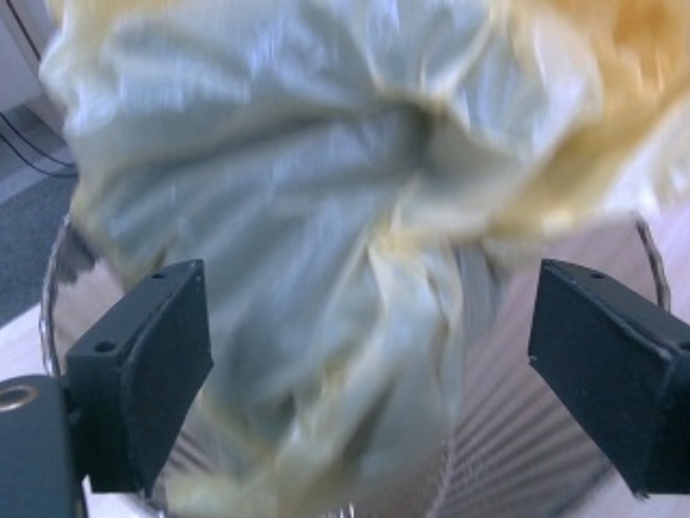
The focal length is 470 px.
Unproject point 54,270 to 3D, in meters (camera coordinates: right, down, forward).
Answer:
(-0.096, 0.004, 0.150)

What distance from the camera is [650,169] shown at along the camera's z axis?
4.05 inches

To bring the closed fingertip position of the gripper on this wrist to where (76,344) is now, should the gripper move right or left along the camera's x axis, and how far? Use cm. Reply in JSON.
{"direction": "left", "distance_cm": 4.3}

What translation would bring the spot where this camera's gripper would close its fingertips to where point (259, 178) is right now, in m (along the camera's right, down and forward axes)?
(-0.031, -0.033, 0.030)

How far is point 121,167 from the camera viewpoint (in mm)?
135

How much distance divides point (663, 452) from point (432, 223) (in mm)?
74

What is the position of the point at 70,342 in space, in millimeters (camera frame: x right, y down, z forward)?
(-89, 27, 147)

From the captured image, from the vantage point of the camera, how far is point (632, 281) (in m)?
0.164

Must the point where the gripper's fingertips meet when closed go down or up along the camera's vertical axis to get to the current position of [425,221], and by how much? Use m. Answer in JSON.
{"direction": "up", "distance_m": 0.018}

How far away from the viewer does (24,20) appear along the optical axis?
45.26 inches

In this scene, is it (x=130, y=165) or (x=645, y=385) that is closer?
(x=645, y=385)

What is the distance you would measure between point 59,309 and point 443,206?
12.4 centimetres

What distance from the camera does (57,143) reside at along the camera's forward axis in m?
1.538

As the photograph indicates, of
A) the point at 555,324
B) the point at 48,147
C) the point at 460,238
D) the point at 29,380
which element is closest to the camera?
the point at 29,380

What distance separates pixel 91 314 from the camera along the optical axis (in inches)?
6.36

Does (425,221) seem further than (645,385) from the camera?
Yes

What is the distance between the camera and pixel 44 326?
0.133 metres

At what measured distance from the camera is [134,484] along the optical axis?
68 mm

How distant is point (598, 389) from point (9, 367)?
46.1 centimetres

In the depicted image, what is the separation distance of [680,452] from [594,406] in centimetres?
1.4

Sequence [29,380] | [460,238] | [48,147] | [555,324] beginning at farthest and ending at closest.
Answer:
[48,147]
[460,238]
[555,324]
[29,380]

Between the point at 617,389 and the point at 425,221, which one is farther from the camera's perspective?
the point at 425,221

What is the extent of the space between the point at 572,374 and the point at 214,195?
10.8 centimetres

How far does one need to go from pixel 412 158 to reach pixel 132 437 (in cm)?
10.6

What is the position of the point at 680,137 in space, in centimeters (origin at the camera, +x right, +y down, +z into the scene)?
(7.0, -2.6, 10.1)

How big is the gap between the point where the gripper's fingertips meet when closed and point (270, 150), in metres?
0.058

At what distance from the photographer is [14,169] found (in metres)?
1.472
